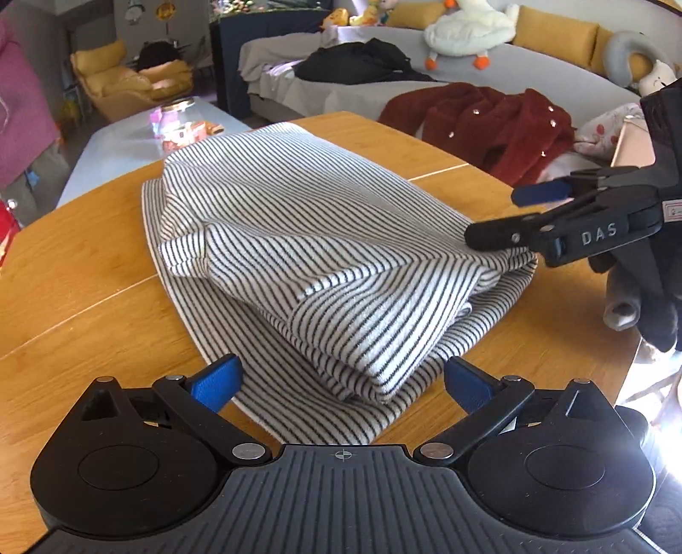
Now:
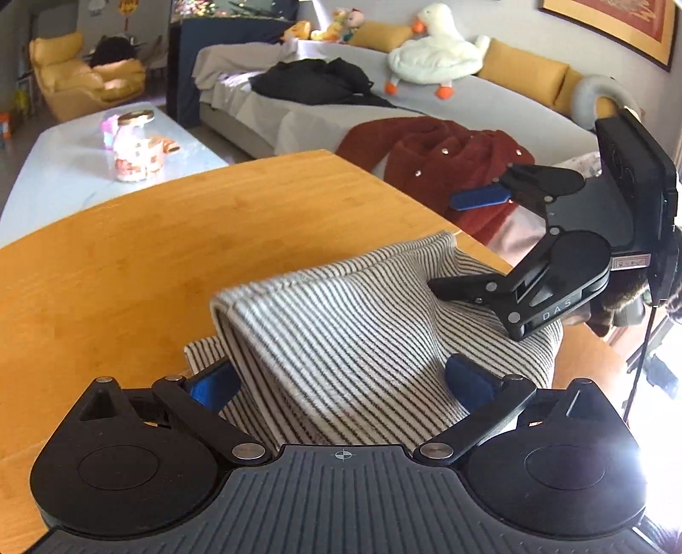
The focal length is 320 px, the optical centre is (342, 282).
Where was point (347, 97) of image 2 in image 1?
[386, 74]
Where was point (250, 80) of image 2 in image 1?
[293, 67]
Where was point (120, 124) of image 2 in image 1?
[163, 111]
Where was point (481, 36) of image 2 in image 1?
[510, 4]
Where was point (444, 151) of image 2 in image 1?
[475, 112]
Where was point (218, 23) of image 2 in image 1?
[256, 18]
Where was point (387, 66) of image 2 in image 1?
[424, 42]
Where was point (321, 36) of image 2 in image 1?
[359, 21]
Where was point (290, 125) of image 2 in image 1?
[333, 106]
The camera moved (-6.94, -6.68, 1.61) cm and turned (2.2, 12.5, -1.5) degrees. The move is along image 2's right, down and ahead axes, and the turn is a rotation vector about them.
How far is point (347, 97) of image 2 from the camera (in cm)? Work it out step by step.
In image 1: (386, 74)
Lens distortion: too large to triangulate
Depth by eye ≈ 124.1 cm
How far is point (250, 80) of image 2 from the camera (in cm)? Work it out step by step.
In image 1: (293, 67)
Lens distortion: too large to triangulate
Depth by eye ≈ 141.5 cm
